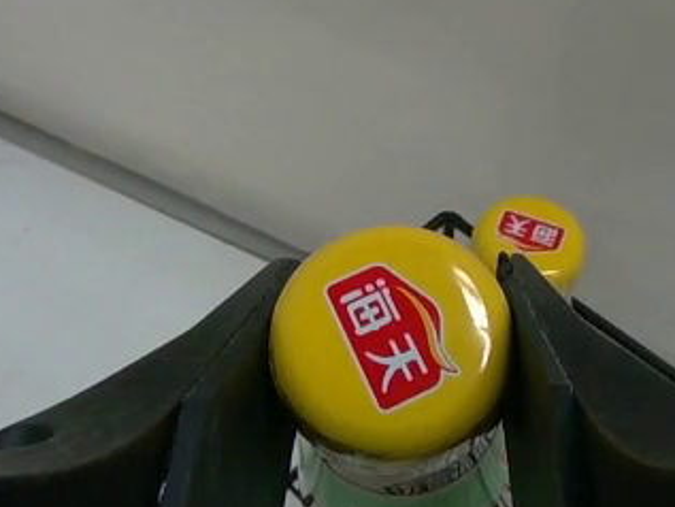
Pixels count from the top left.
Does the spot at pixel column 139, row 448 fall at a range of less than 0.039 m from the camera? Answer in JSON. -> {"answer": false}
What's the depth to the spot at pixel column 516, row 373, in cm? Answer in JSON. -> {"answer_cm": 11.0}
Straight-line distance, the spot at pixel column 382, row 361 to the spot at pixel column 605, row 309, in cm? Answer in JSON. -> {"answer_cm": 45.3}
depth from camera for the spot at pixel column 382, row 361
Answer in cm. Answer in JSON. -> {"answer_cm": 11.0}
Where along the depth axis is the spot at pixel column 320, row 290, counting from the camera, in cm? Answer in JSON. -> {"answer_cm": 11.6}
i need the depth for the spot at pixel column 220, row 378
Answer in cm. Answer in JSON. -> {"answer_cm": 9.5}
